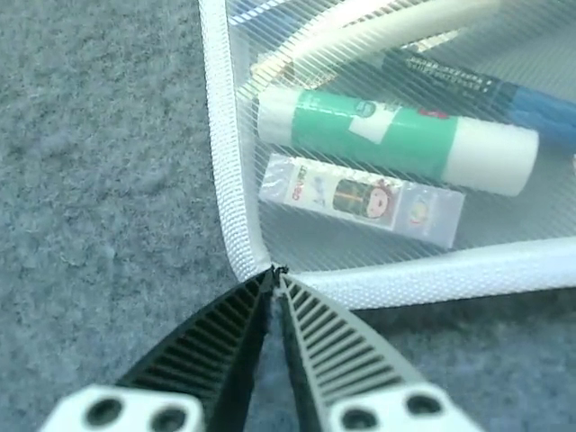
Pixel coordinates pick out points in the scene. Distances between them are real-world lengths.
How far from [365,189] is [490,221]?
0.130 ft

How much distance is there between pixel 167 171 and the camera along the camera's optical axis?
0.16 metres

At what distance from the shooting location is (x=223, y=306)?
0.11 m

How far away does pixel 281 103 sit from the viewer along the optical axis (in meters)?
0.14

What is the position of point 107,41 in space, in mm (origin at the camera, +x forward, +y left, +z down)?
(173, 76, -74)

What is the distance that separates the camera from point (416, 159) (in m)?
0.12

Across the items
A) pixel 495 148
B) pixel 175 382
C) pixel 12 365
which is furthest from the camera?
pixel 12 365

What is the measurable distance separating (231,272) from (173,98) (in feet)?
0.24

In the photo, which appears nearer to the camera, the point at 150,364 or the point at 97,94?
the point at 150,364

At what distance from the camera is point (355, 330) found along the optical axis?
9.7 centimetres

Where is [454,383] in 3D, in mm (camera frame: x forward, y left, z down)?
(126, -52, 52)

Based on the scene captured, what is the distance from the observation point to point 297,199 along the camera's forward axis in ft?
0.45

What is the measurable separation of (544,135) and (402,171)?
4.4 centimetres

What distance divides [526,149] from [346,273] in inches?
2.47

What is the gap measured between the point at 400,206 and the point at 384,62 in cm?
4.9

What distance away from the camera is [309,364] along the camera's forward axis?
0.09m

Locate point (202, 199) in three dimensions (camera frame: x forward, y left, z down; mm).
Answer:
(154, 32, -7)

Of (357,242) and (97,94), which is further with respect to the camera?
(97,94)

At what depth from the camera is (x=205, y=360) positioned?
0.09m

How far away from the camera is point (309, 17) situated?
0.15m

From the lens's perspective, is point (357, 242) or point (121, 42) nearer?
point (357, 242)

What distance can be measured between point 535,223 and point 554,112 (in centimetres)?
3.4

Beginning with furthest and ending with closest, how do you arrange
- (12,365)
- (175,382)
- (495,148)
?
(12,365), (495,148), (175,382)
